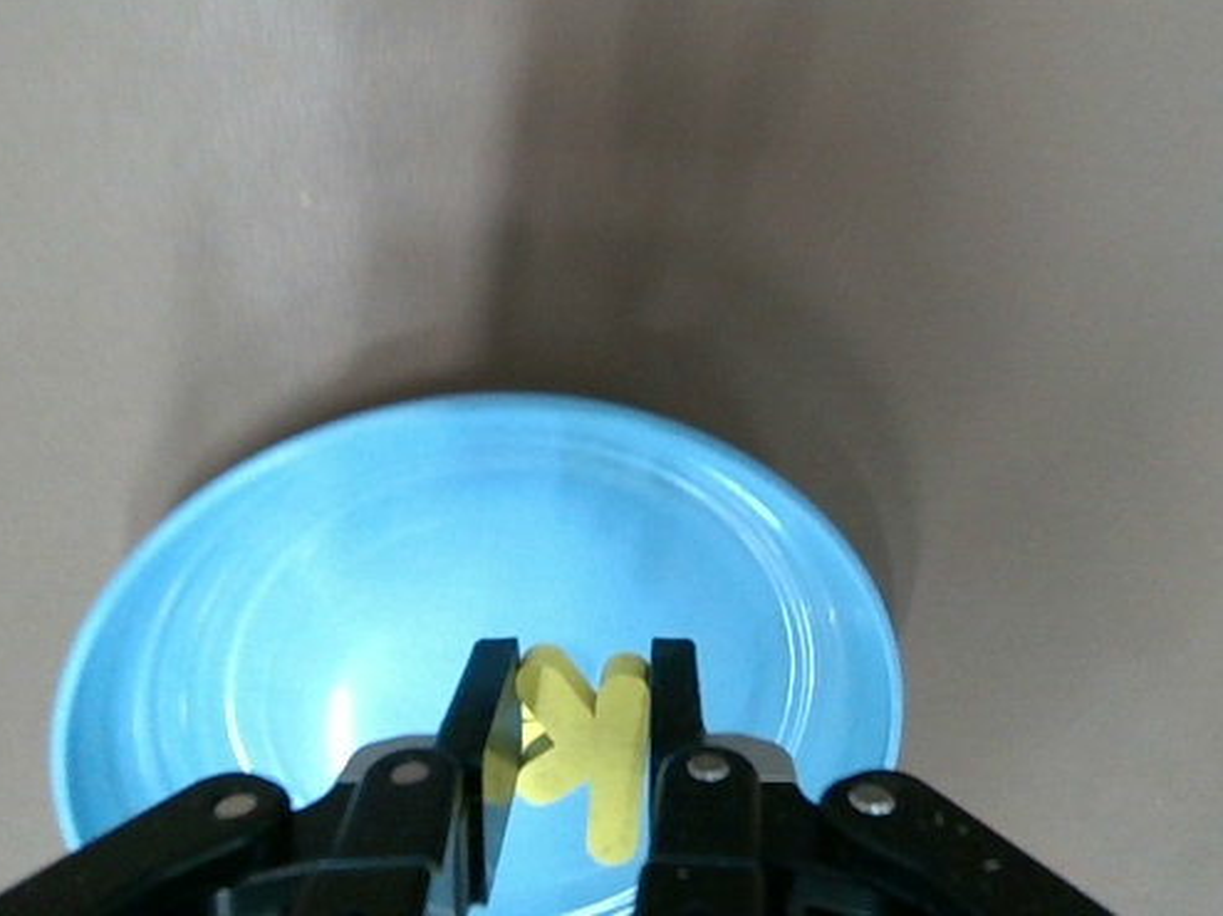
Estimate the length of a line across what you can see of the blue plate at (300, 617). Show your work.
Real span ≈ 17.1 cm
Edges: (79, 634), (867, 579)
Span in the image = sqrt((867 - 79)^2 + (634 - 579)^2) = 790 px
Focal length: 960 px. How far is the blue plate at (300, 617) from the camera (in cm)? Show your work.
Distance from the camera = focal length * real span / span in the image = 960 * 17.1 / 790 = 20.8 cm
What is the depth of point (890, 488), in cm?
24.4
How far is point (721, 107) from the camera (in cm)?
20.7
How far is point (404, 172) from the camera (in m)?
0.203
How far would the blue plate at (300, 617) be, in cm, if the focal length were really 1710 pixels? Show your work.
Distance from the camera = focal length * real span / span in the image = 1710 * 17.1 / 790 = 37.0 cm
